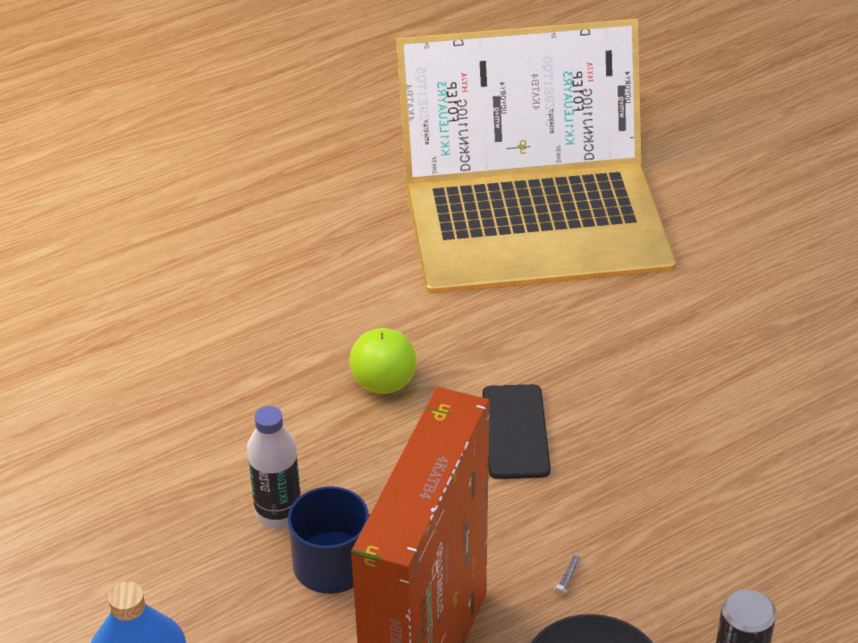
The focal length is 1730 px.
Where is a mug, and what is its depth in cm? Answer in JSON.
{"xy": [325, 527], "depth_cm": 193.7}
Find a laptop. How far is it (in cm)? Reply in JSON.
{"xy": [527, 155], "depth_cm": 239.8}
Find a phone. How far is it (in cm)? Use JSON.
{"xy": [517, 432], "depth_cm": 204.7}
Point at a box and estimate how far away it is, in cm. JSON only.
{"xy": [428, 531], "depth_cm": 156.6}
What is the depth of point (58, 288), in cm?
225.8
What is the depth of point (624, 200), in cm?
235.8
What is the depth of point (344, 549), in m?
1.840
